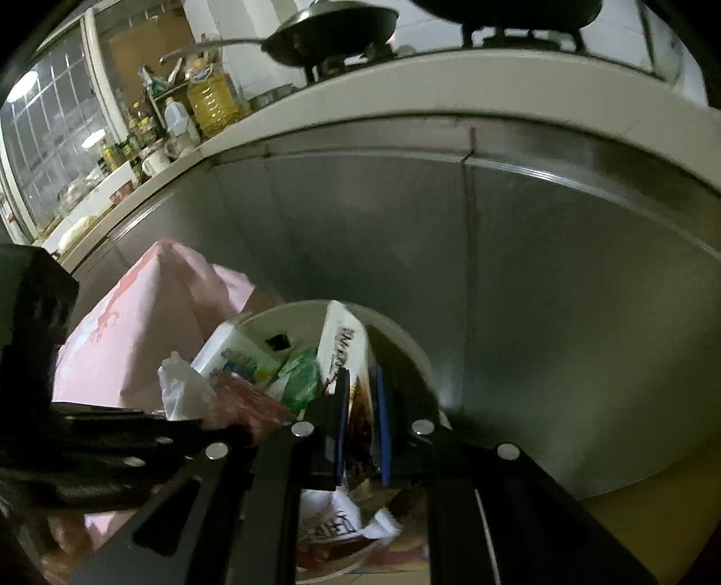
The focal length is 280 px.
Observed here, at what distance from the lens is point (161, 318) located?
25.7 cm

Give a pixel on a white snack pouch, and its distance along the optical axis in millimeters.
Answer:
(342,346), 134 millimeters

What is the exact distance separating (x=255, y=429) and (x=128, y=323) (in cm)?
20.9

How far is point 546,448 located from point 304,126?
546mm

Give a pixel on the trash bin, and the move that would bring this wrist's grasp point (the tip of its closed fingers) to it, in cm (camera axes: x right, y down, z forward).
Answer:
[405, 346], offset (2.2, -1.5, 2.0)

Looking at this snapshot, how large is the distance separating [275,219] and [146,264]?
0.963 feet

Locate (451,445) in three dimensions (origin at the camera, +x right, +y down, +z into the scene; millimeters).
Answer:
(24, 38, 67)

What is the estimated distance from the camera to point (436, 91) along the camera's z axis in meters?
0.144

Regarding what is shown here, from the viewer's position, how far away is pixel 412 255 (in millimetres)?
299

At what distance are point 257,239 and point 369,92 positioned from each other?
24.09 inches

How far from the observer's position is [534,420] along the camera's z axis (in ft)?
0.960

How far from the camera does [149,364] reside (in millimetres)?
201

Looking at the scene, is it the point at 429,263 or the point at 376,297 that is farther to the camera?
the point at 376,297

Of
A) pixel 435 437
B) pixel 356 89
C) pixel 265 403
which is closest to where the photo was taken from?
pixel 435 437

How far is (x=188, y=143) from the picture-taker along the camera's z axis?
27.68 inches

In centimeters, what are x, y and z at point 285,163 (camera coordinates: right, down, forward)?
(-11.7, -21.9, 36.4)

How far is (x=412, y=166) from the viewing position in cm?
21.8

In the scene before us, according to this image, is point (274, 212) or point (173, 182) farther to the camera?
point (173, 182)

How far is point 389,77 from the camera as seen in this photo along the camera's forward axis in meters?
0.156
